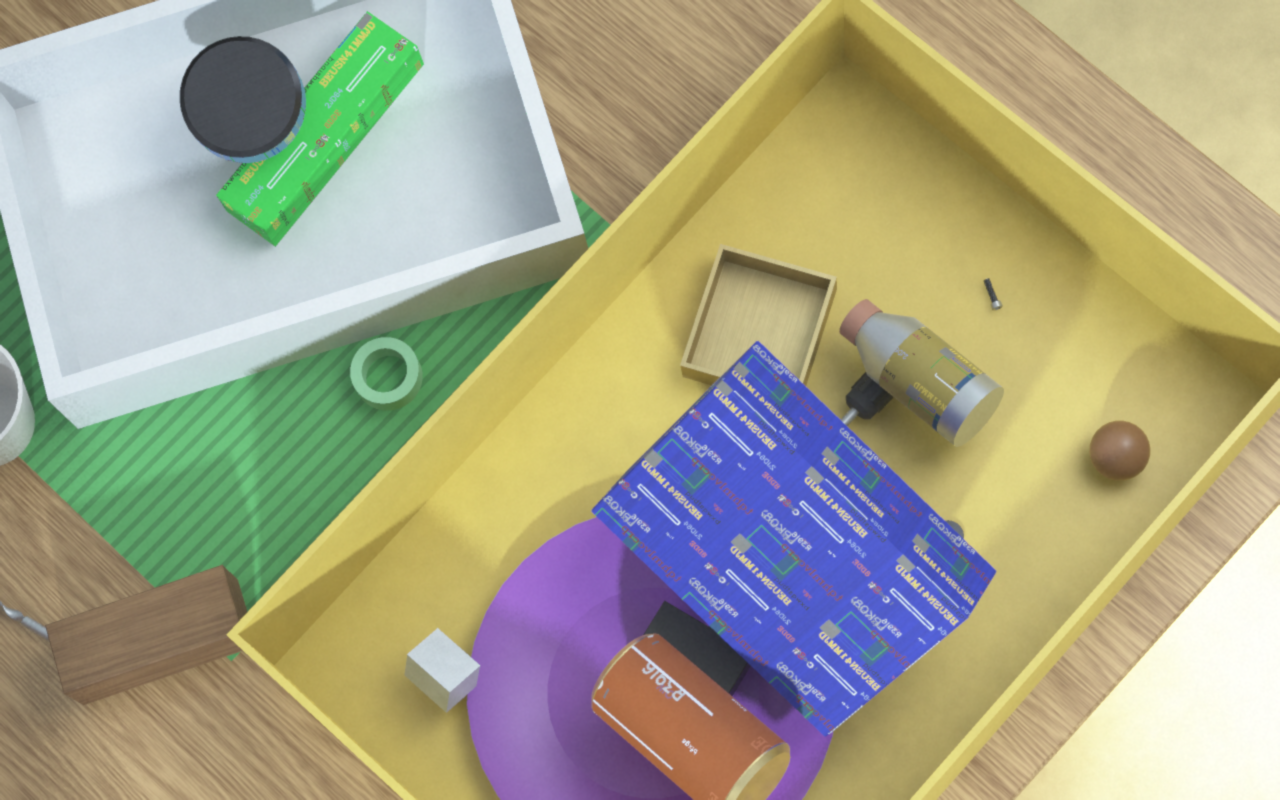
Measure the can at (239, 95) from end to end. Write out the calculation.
Physical span ≈ 8.8 cm
Edge pixels: (197, 54), (288, 144)
Span in the image = √((288 − 197)² + (144 − 54)²) = 128 px
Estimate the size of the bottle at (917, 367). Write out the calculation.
Physical span ≈ 11.8 cm
Edge pixels: (849, 313), (986, 422)
Span in the image = √((986 − 849)² + (422 − 313)²) = 175 px
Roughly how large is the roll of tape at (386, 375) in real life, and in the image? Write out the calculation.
Physical span ≈ 5.2 cm
Edge pixels: (369, 341), (402, 406)
Span in the image = √((402 − 369)² + (406 − 341)²) = 73 px
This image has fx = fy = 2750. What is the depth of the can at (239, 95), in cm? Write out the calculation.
Distance = focal length × physical span ÷ span in the image = 2750 × 8.8 ÷ 128 = 189.1 cm
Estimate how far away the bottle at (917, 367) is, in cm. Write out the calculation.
Distance = focal length × physical span ÷ span in the image = 2750 × 11.8 ÷ 175 = 185.4 cm
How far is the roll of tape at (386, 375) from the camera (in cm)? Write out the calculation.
Distance = focal length × physical span ÷ span in the image = 2750 × 5.2 ÷ 73 = 195.9 cm
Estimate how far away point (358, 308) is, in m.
1.872
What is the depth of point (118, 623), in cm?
184.0
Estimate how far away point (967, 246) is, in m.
1.920
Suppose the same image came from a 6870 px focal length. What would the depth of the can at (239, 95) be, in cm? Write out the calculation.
Distance = focal length × physical span ÷ span in the image = 6870 × 8.8 ÷ 128 = 472.3 cm
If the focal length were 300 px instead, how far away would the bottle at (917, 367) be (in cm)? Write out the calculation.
Distance = focal length × physical span ÷ span in the image = 300 × 11.8 ÷ 175 = 20.2 cm
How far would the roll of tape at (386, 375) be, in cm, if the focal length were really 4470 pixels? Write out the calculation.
Distance = focal length × physical span ÷ span in the image = 4470 × 5.2 ÷ 73 = 318.4 cm
